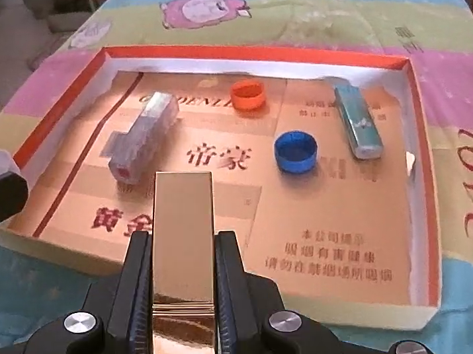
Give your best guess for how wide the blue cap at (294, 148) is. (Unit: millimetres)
31
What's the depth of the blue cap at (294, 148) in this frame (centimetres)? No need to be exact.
28
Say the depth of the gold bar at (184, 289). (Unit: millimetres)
101
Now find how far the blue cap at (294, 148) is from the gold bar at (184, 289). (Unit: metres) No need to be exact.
0.20
